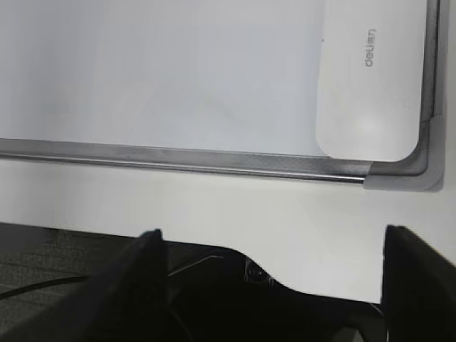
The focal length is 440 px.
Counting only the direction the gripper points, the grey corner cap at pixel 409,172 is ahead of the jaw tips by 135mm.
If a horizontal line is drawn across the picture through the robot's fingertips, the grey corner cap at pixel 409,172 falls above it.
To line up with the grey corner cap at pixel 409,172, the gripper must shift right.
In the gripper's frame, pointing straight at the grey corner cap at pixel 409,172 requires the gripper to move down.
